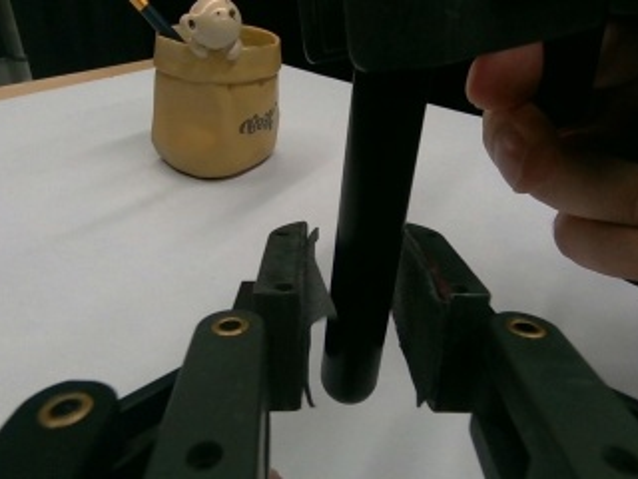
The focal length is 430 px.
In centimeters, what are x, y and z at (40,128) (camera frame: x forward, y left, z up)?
(30.7, 20.2, 8.0)

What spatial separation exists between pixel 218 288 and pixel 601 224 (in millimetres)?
147

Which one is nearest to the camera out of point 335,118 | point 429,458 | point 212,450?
point 212,450

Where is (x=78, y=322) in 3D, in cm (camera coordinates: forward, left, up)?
(16.9, 9.6, -3.3)

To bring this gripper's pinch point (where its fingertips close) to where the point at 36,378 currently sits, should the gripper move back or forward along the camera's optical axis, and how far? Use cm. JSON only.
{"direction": "forward", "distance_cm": 3.3}

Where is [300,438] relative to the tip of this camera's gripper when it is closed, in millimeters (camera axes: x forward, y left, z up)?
(28, 14, -58)

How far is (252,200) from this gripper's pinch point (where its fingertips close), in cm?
15.6

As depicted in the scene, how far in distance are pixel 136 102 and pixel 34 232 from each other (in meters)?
0.195

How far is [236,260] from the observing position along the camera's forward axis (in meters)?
0.212

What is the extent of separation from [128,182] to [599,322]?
265 millimetres

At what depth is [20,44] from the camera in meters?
1.383

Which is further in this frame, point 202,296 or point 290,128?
point 290,128

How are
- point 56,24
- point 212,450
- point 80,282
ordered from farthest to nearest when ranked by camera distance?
point 56,24
point 80,282
point 212,450

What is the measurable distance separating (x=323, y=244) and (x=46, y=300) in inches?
5.13

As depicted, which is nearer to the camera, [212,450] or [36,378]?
[212,450]

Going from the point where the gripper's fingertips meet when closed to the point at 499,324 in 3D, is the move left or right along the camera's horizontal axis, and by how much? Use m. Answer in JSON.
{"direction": "right", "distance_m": 0.022}

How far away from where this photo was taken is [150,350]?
0.534ft

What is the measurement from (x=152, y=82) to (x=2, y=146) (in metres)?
0.173

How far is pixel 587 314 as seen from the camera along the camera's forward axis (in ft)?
0.693

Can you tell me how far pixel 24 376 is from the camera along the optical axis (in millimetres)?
147

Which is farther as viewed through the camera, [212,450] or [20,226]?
[20,226]

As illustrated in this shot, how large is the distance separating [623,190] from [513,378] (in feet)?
0.284

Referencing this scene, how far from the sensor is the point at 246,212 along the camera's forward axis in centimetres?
24.9

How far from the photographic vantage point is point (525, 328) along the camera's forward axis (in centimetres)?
7.1

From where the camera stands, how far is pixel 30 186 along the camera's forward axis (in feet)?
0.802

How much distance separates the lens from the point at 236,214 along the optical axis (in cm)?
24.5

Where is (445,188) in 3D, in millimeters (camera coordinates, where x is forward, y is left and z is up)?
(302, -87, 35)
